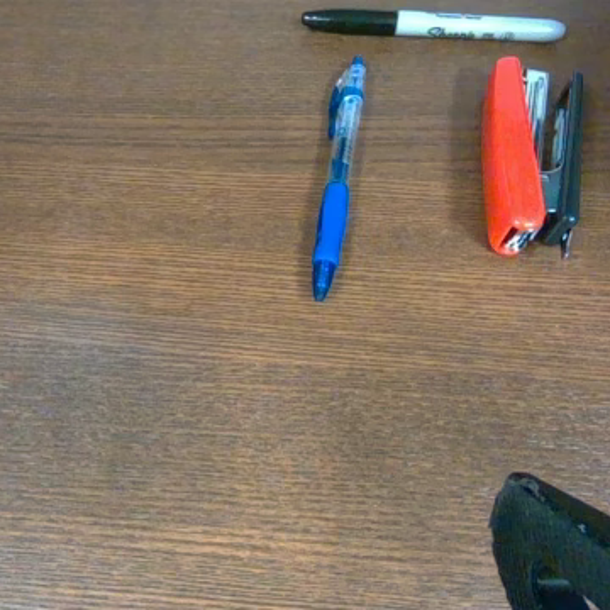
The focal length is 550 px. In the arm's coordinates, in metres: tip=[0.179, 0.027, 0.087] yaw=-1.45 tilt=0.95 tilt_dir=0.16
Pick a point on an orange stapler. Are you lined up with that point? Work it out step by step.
Orange stapler: pixel (532, 192)
Spot straight below the gripper: (245, 550)
Offset right in the image ≈ 0.118 m
Offset up in the image ≈ 0.131 m
Image right, in the arm's axes = (cos(yaw), sin(yaw)) = (cos(-1.45), sin(-1.45)) = (0.121, -0.993)
Image up, in the arm's axes = (-sin(yaw), cos(yaw)) = (0.993, 0.121)
Move = offset right × image right + offset up × image up = 0.118 × (0.121, -0.993) + 0.131 × (0.993, 0.121) = (0.144, -0.101) m
New position = tip + move = (0.179, 0.027) + (0.144, -0.101) = (0.323, -0.074) m
Length of the move = √(0.144² + (-0.101)²) = 0.176 m
Lined up (within 0.02 m)? 0.176 ≥ 0.02, so no
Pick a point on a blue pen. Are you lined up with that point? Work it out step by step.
Blue pen: pixel (344, 104)
Spot straight below the gripper: (245, 550)
Offset right in the image ≈ 0.050 m
Offset up in the image ≈ 0.198 m
Image right, in the arm's axes = (cos(yaw), sin(yaw)) = (cos(-1.45), sin(-1.45)) = (0.121, -0.993)
Image up, in the arm's axes = (-sin(yaw), cos(yaw)) = (0.993, 0.121)
Move = offset right × image right + offset up × image up = 0.050 × (0.121, -0.993) + 0.198 × (0.993, 0.121) = (0.203, -0.026) m
New position = tip + move = (0.179, 0.027) + (0.203, -0.026) = (0.382, 0.001) m
Length of the move = √(0.203² + (-0.026)²) = 0.205 m
Lined up (within 0.02 m)? 0.205 ≥ 0.02, so no
